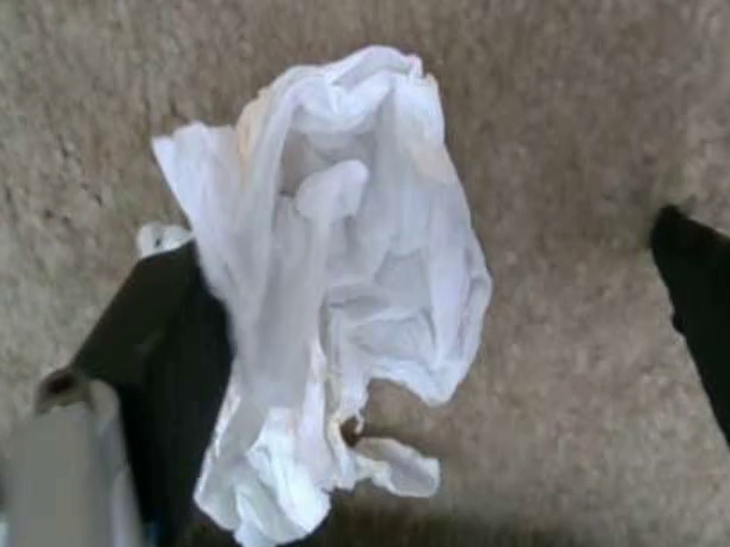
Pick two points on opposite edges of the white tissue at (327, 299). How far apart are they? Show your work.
Actual size ≈ 5.6 cm
Edges: (229, 311), (490, 280)
Size in the image = √((490 − 229)² + (311 − 280)²) = 263 px
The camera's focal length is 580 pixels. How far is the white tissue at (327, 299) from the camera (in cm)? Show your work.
Depth = focal length × actual size / size in the image = 580 × 5.6 / 263 = 12.3 cm
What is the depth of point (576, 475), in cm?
15.9
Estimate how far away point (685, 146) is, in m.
0.11
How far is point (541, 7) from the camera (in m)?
0.10
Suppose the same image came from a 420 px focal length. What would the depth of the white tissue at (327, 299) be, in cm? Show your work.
Depth = focal length × actual size / size in the image = 420 × 5.6 / 263 = 8.9 cm
